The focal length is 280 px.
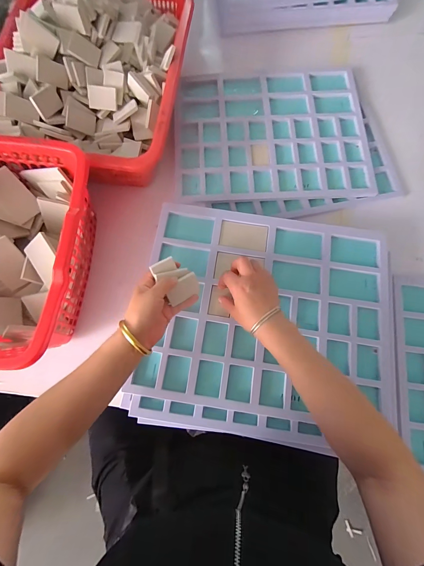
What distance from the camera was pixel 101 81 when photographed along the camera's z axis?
545mm

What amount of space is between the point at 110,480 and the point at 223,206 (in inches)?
22.38

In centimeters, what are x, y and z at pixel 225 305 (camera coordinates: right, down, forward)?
(2.4, 4.0, 48.2)

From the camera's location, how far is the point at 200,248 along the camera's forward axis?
1.695ft

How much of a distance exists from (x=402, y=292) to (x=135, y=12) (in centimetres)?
75.5

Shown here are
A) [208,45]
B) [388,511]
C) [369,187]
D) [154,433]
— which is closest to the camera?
[388,511]

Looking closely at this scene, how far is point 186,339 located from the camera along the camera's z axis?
47.1 cm

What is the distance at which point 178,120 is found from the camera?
0.626m

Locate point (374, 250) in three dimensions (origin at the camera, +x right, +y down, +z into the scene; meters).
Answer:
(0.304, -0.060, 0.518)

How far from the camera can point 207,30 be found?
733 millimetres

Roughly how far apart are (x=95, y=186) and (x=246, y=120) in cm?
36.1

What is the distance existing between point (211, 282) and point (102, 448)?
0.391m

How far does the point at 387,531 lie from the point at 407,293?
41.3 cm

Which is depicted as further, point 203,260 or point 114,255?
point 114,255

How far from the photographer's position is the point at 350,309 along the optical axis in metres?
0.484

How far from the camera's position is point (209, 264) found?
0.507m

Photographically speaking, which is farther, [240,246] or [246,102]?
[246,102]

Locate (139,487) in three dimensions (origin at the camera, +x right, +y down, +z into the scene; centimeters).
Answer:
(-11.6, 32.6, 44.4)

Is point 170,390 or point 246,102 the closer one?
point 170,390

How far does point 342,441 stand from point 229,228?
0.370 meters

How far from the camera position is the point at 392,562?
9.74 inches

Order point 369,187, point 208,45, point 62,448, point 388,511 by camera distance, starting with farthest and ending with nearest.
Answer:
point 208,45 → point 369,187 → point 62,448 → point 388,511

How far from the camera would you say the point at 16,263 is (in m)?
0.489
